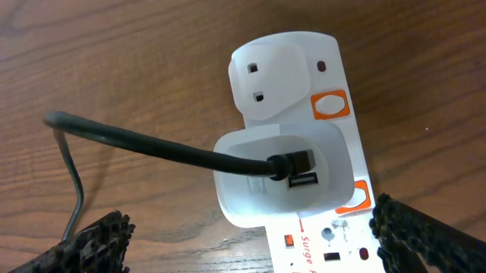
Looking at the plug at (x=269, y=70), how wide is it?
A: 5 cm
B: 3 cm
A: 5 cm

